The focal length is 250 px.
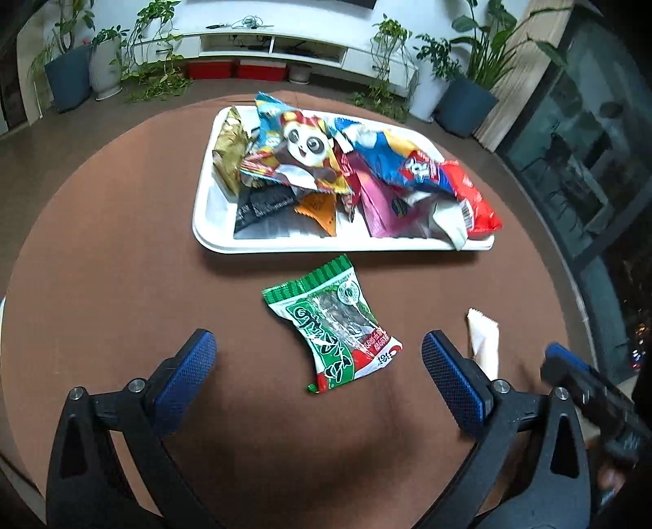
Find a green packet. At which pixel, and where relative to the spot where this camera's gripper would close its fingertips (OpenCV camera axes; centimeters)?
[332,325], offset (0.9, 0.6, 2.6)

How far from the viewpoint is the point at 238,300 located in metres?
0.168

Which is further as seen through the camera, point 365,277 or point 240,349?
point 365,277

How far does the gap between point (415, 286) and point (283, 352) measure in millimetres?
127

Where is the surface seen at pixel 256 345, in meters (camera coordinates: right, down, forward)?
(-0.040, 0.055, 0.154)

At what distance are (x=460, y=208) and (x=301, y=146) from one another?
0.146m

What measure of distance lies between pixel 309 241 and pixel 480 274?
0.668ft

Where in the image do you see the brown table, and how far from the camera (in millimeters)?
(102, 265), 150 millimeters

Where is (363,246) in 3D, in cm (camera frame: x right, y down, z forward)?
(3.3, -1.1, 18.3)

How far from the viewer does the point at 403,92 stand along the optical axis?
1564mm

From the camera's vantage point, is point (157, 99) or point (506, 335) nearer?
point (506, 335)

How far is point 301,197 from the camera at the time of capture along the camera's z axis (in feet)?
0.626

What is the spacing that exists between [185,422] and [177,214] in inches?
6.53

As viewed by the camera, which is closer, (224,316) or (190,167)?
(224,316)

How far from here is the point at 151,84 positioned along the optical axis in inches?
45.81

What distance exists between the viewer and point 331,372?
0.468 feet

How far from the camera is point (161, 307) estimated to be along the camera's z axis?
0.149 meters

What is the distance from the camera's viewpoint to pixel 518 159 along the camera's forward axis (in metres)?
1.833

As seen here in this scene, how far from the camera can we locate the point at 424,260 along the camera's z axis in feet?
0.753

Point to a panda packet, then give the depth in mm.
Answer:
(301, 150), 168 mm

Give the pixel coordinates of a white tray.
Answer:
(212,227)
